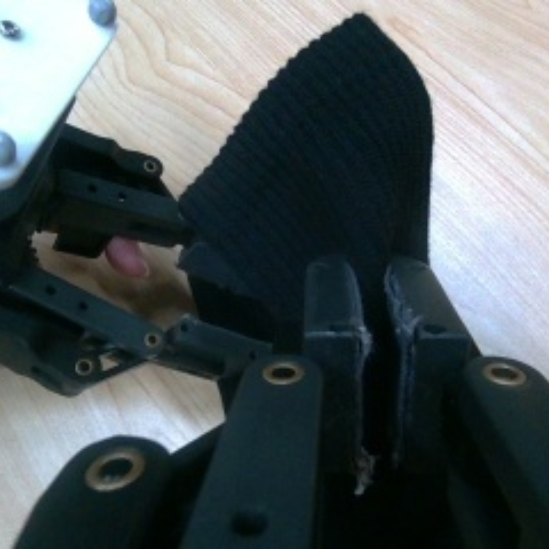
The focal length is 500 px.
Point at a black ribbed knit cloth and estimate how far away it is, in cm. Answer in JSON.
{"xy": [309, 191], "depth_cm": 10.6}
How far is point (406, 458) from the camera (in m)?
0.083
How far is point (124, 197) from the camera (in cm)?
17.9
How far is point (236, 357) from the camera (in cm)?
17.3
